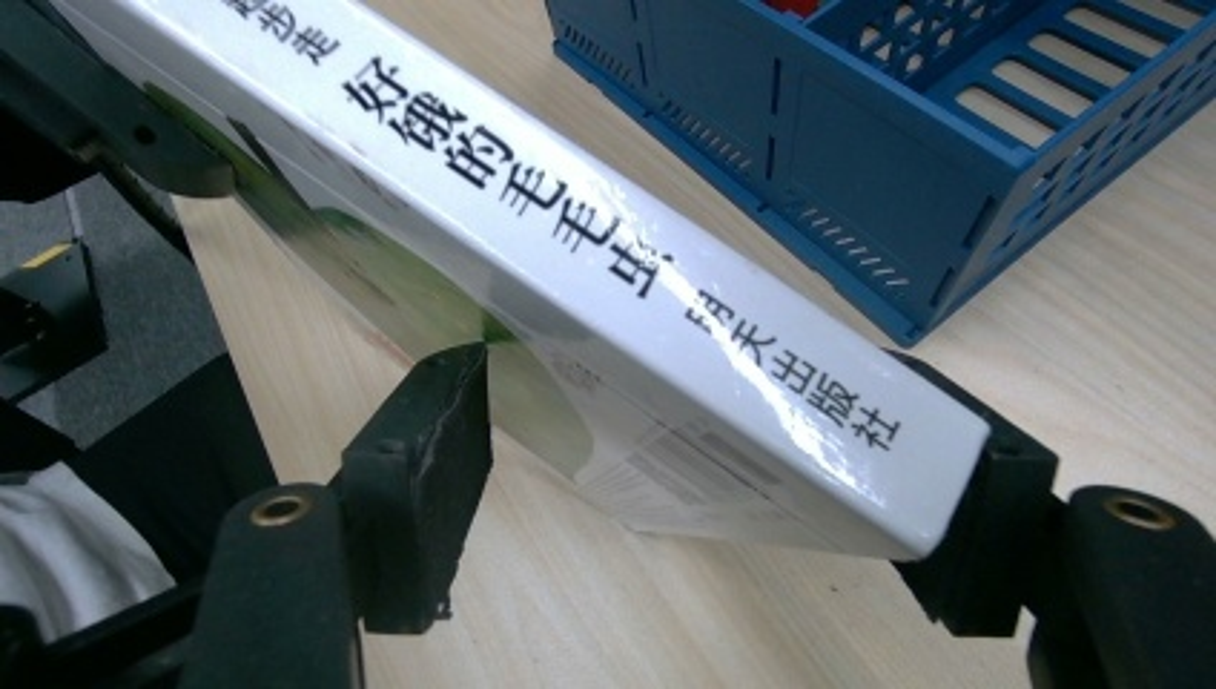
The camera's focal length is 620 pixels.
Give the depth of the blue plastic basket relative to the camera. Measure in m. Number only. 0.182
